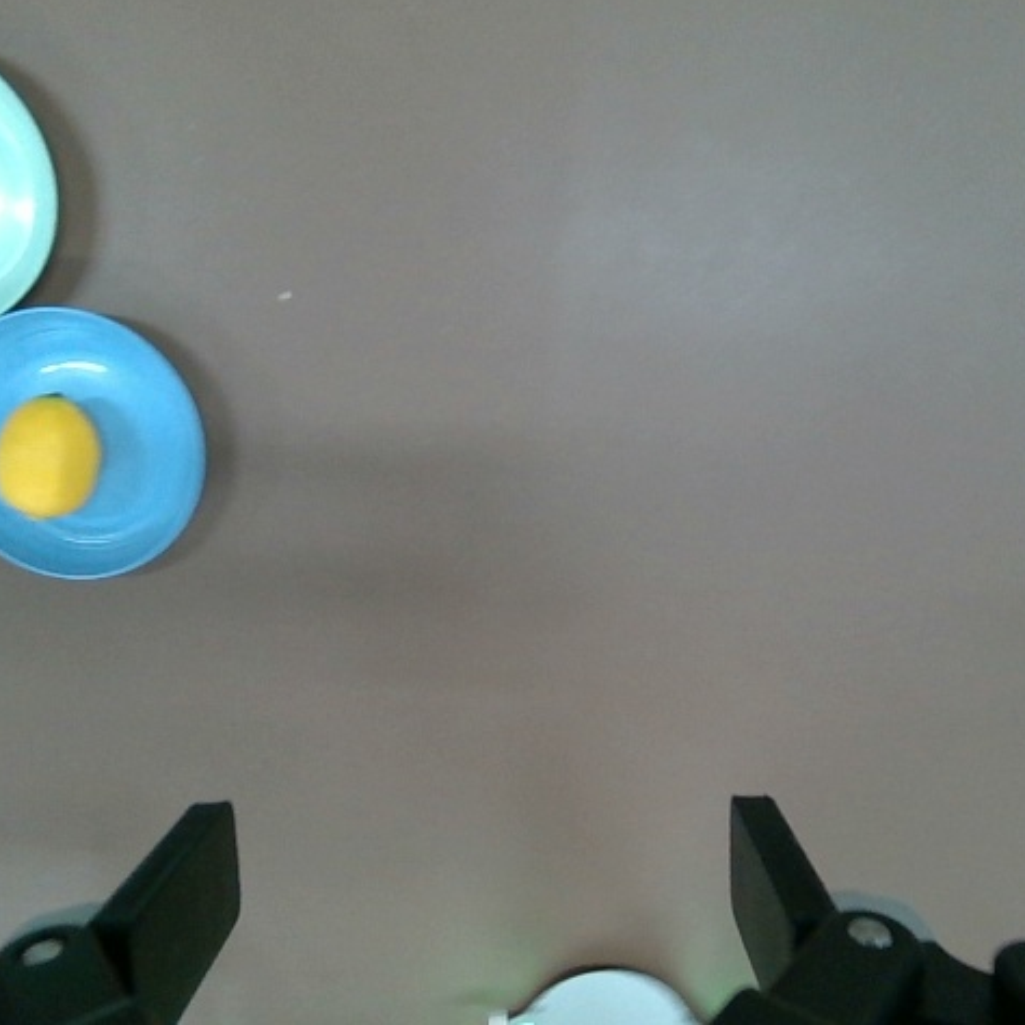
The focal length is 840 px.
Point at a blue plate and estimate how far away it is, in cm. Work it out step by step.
Position in the image: (70, 353)
Endpoints: (67, 308), (67, 576)
Apparent size = 576 - 308 = 268 px
True size ≈ 19.6 cm
Depth = focal length × true size / apparent size = 840 × 19.6 / 268 = 61.4 cm
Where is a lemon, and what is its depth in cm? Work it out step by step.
Position in the image: (46, 453)
Endpoints: (46, 396), (46, 517)
Apparent size = 517 - 396 = 121 px
True size ≈ 8.3 cm
Depth = focal length × true size / apparent size = 840 × 8.3 / 121 = 57.6 cm
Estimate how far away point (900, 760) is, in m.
0.667
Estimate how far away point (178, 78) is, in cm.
56.4
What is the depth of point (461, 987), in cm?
71.7
